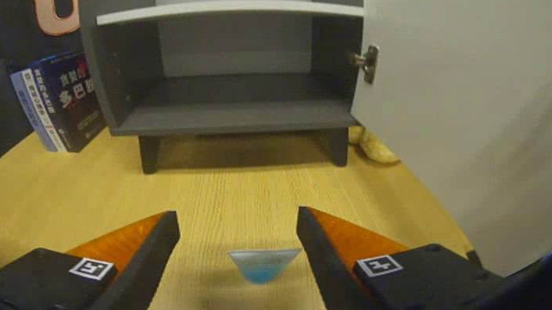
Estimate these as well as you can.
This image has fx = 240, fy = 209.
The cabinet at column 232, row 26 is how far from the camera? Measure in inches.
17.2 inches
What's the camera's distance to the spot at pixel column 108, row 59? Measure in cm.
23.5 centimetres
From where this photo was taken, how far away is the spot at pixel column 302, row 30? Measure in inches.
18.3 inches
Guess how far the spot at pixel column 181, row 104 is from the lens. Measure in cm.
35.5 centimetres
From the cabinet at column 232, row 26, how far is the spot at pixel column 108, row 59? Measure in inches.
11.1 inches
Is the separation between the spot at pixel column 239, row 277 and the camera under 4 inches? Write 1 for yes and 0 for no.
0
